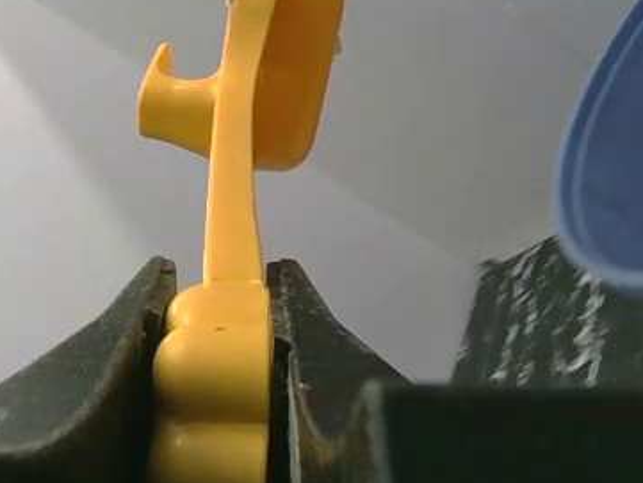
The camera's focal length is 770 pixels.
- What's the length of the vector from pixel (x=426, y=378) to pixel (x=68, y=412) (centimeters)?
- 102.0 cm.
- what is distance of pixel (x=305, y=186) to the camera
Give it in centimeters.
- 109.2 cm.
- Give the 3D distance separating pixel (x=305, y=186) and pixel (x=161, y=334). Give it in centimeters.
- 97.6 cm.
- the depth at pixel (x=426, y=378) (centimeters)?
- 106.9 cm.
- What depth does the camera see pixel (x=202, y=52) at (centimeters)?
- 99.2 cm.
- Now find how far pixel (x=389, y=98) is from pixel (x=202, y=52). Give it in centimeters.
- 25.6 cm.
